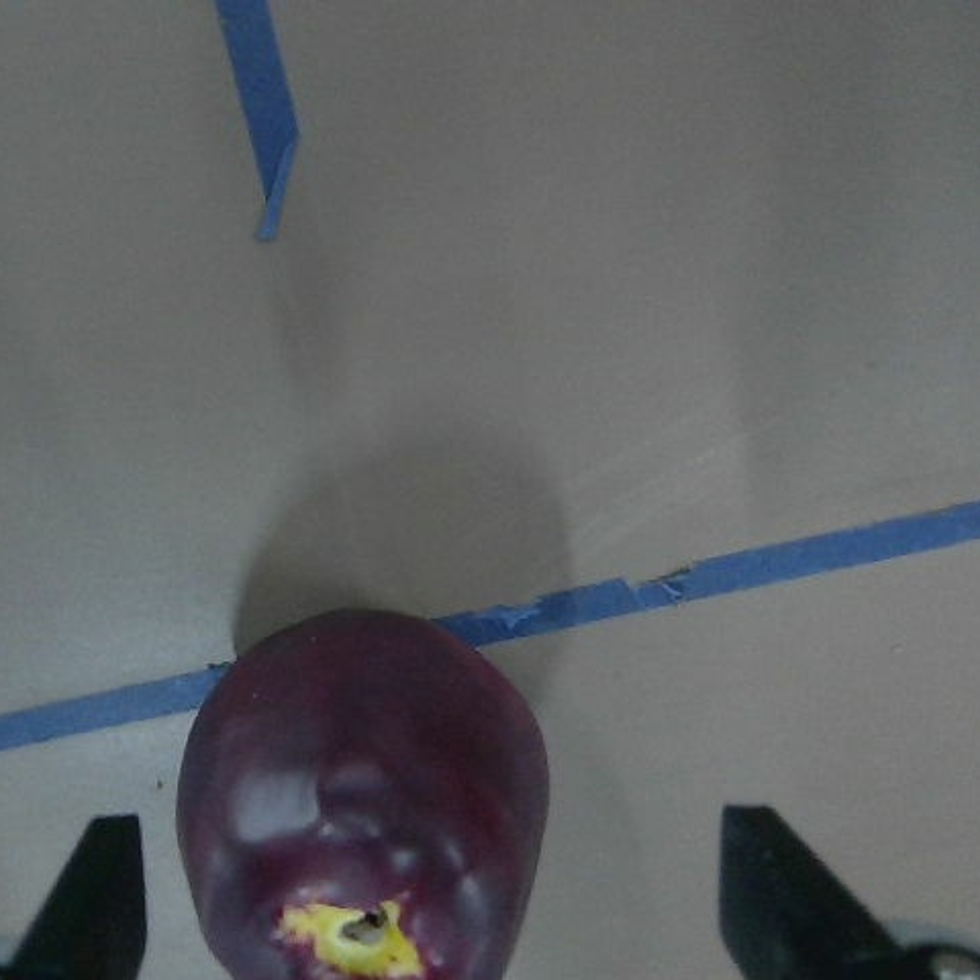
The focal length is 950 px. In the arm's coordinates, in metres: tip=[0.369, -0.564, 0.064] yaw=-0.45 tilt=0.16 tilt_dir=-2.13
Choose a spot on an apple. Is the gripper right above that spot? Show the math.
Apple: at (362, 799)
Spot straight below the gripper: (425, 830)
Gap right in the image ≈ -0.011 m
Gap up in the image ≈ 0.004 m
Image right, in the arm's axes = (cos(yaw), sin(yaw)) = (cos(-0.45), sin(-0.45)) = (0.900, -0.435)
Image up, in the arm's axes = (-sin(yaw), cos(yaw)) = (0.435, 0.900)
Move = gap right · image right + gap up · image up = -0.011 · (0.900, -0.435) + 0.004 · (0.435, 0.900) = (-0.008, 0.008) m
Target = tip + move = (0.369, -0.564) + (-0.008, 0.008) = (0.361, -0.556) m
Distance to move = √((-0.008)² + 0.008²) = 0.011 m
Lined up (within 0.02 m)? 0.011 < 0.02, so yes
